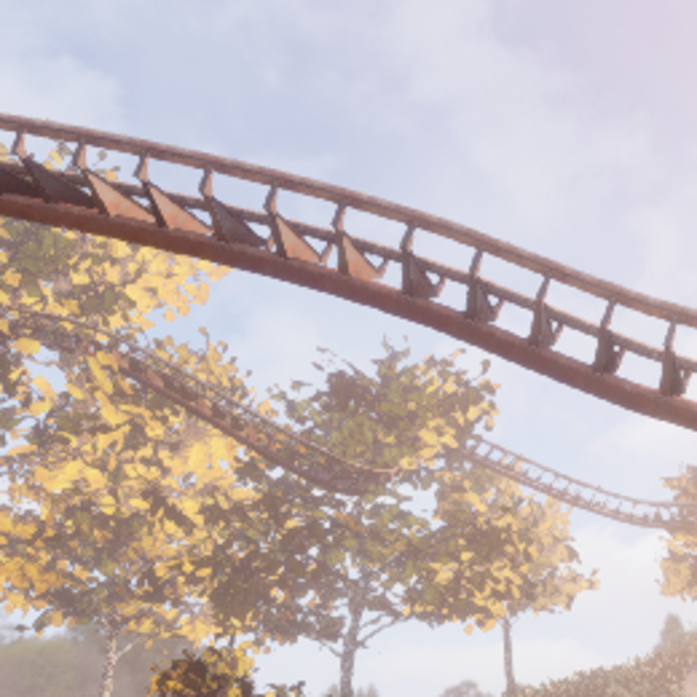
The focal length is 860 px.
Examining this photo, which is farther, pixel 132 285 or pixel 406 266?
pixel 132 285

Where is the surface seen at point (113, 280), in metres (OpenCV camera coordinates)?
(-11.58, -3.68, 48.13)

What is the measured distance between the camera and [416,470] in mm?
41335

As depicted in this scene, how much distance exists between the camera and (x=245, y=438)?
1422 inches

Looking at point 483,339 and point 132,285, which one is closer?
point 483,339

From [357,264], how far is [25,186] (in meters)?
5.45

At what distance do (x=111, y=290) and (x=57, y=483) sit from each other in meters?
9.34

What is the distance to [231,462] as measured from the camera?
4875cm

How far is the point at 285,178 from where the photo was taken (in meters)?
11.1

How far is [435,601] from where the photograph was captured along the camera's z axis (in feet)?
118

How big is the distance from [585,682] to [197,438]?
88.9ft

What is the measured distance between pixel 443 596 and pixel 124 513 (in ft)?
51.9

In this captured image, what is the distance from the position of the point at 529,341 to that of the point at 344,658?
31190mm

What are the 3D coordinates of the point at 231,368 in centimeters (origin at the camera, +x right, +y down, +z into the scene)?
(-580, 101, 4935)

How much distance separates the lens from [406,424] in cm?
4011

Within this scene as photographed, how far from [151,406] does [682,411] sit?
34.9 m

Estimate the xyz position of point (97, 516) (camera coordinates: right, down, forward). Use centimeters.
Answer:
(-1111, 775, 4420)

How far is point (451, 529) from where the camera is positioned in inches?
1415

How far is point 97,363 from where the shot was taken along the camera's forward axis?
3774 centimetres

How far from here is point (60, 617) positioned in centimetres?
5129
